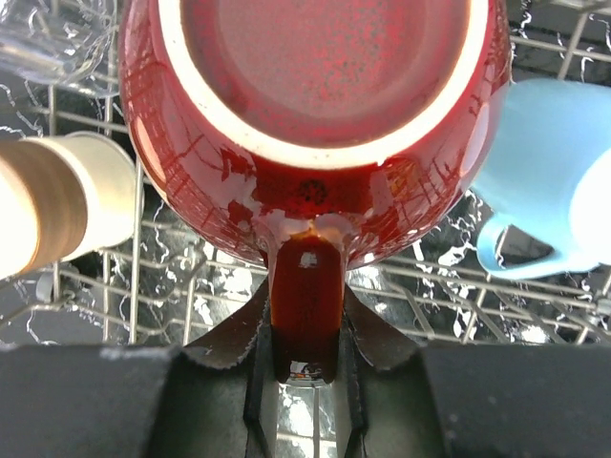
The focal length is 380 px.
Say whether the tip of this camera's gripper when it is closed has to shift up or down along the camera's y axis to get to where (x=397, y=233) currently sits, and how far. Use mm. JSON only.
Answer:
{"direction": "up", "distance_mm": 19}

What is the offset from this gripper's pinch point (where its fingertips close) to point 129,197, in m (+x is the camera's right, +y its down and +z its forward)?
(-0.109, -0.042, 0.080)

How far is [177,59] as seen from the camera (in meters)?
0.08

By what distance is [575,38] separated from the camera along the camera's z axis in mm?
255

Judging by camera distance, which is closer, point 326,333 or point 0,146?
point 326,333

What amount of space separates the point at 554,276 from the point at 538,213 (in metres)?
0.17

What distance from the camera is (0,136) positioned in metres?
0.29

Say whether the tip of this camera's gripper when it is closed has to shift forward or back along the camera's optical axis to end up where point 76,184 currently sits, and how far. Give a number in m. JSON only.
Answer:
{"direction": "forward", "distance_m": 0.047}

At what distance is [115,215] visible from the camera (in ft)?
0.73

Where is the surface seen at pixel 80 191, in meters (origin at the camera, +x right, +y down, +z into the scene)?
(-0.122, -0.022, 0.197)

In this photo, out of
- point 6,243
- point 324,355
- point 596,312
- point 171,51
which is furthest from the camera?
point 596,312

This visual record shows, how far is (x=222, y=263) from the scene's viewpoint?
312 mm

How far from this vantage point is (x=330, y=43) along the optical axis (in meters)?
0.08

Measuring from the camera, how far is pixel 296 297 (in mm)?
95

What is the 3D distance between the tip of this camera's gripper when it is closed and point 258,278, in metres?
0.17

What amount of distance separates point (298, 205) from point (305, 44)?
0.04 meters

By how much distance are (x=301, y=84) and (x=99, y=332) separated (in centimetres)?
7.4

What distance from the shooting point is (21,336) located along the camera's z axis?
33.7 cm

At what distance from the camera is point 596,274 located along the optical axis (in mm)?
310

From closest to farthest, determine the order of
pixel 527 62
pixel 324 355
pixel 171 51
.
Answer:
1. pixel 171 51
2. pixel 324 355
3. pixel 527 62

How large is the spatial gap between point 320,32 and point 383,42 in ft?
0.05

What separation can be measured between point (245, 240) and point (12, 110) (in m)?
0.28

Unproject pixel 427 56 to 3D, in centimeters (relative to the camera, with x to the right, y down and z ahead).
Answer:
(2.6, -3.9, 8.2)

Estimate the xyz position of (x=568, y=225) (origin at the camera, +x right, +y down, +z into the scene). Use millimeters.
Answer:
(110, -3, 158)

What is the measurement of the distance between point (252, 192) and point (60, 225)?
146 mm

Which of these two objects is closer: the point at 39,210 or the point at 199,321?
the point at 39,210
